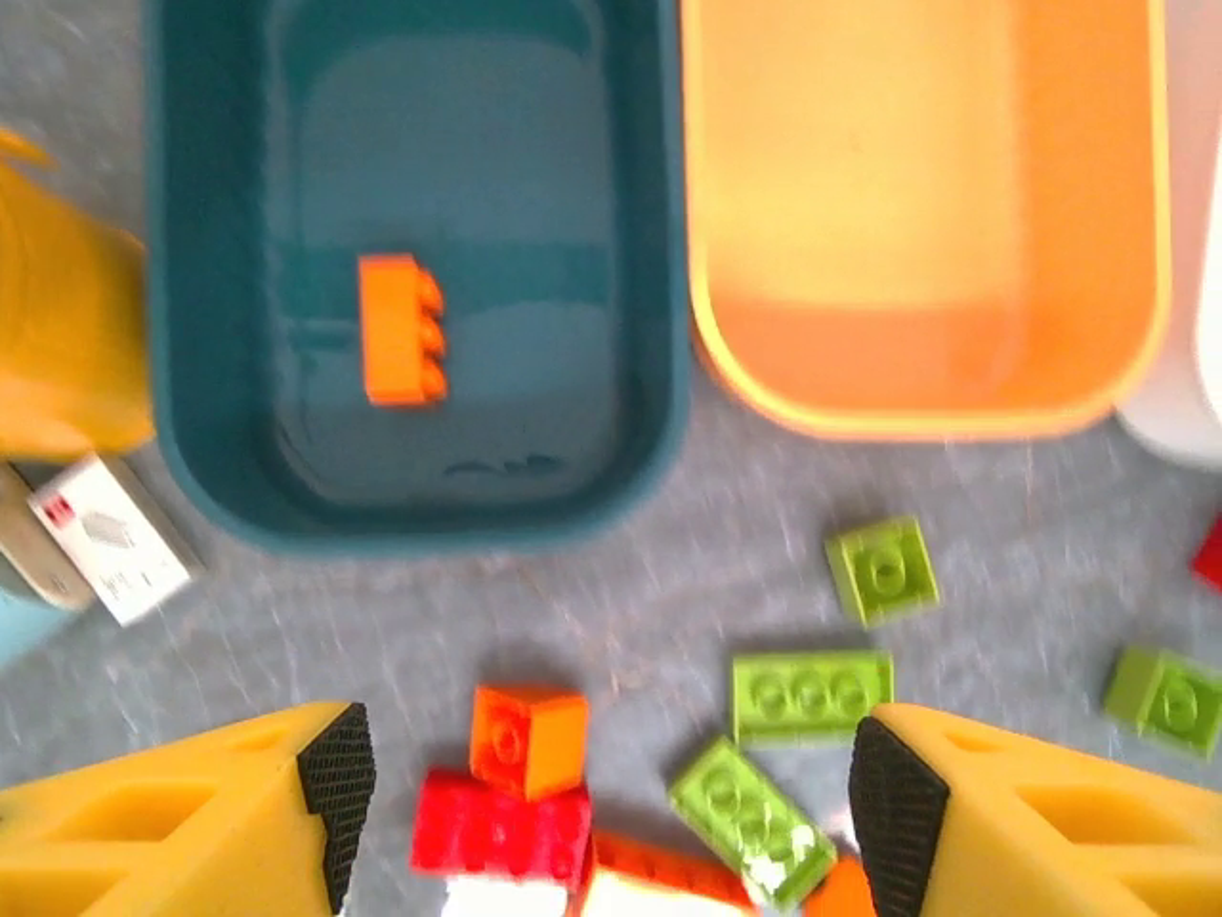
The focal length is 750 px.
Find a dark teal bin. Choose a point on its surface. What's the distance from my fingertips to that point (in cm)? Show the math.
Where the fingertips would meet: pixel (611, 738), depth ≈ 9.4 cm
Dark teal bin: pixel (648, 287), depth ≈ 27.0 cm
Ahead = object depth - fingertip depth = 27.0 - 9.4 = 17.6 cm
Right of the fingertips ≈ 1.6 cm
Down from the fingertips ≈ -9.7 cm
Straight-line distance = √(ahead² + right² + down²) = √(17.6² + 1.6² + (-9.7)²) = 20.2 cm
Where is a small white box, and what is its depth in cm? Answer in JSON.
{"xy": [113, 539], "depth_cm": 27.0}
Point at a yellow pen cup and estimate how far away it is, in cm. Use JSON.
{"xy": [58, 308], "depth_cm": 20.9}
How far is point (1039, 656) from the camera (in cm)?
31.1
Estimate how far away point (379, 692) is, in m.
0.29
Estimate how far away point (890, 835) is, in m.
0.08
